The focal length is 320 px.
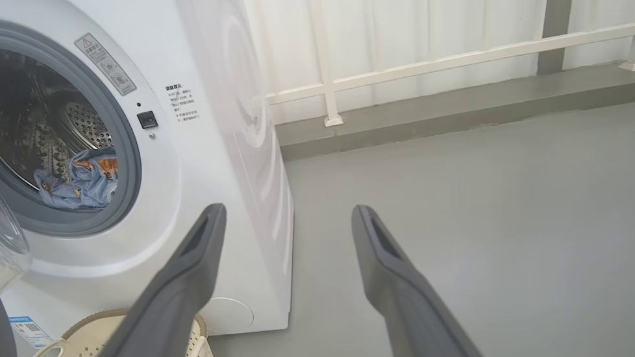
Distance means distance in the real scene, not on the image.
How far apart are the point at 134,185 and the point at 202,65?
0.219m

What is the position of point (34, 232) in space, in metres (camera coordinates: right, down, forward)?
(-0.498, 0.094, 0.491)

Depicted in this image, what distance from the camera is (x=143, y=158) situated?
43.8 cm

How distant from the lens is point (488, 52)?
131.1 cm

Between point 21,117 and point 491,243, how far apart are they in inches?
40.40

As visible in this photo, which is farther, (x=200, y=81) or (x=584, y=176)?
(x=584, y=176)

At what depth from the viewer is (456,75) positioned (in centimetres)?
145.8

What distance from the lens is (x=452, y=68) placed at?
144.8cm

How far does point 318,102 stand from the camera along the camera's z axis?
1.427m

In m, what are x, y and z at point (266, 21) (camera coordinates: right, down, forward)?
(-0.205, -0.616, 1.239)

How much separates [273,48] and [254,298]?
3.427 feet

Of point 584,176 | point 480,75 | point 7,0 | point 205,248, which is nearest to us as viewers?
point 205,248

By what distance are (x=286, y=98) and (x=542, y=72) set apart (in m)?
1.114

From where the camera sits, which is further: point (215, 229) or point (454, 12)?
point (454, 12)

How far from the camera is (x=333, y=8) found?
123.7 centimetres

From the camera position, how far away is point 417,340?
0.210 ft

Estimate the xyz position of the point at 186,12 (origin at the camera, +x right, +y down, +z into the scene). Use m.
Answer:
(-0.153, -0.193, 0.354)

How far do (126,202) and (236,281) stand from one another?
8.92 inches

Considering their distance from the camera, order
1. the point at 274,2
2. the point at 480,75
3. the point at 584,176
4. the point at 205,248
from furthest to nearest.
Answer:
the point at 480,75 → the point at 274,2 → the point at 584,176 → the point at 205,248

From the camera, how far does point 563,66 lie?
4.836 ft

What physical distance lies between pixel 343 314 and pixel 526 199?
591 millimetres

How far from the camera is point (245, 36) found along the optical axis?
2.191 feet

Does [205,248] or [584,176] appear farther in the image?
[584,176]
